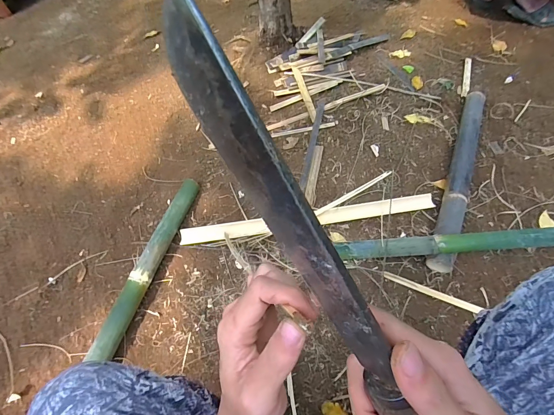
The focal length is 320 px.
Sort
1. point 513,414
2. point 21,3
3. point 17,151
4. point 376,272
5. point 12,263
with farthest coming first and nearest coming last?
point 21,3
point 17,151
point 12,263
point 376,272
point 513,414

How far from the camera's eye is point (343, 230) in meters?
0.919

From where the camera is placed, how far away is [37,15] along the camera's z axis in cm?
198.3

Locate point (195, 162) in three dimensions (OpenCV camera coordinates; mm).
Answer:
(-284, -158, 1098)

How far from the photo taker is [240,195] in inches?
39.66

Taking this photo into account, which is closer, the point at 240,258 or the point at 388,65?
the point at 240,258

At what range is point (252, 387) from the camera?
0.203m

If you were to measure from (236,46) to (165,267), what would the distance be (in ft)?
3.260

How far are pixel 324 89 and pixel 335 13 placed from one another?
692 millimetres

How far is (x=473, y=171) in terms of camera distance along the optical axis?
968mm

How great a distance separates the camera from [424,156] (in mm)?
1054

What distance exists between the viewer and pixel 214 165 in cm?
107.5

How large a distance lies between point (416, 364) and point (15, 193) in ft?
4.531

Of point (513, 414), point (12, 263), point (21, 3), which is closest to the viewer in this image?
point (513, 414)

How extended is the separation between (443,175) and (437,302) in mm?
412

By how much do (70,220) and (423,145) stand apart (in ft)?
3.916

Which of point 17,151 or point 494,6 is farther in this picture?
point 494,6

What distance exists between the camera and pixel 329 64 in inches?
46.34

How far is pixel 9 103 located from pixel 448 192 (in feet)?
6.060

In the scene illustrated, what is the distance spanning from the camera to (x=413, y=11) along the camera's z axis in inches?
63.78

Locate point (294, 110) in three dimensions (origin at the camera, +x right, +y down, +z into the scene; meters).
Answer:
(0.064, -0.349, 1.142)

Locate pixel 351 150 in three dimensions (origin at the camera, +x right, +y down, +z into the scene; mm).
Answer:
(246, -188, 1047)
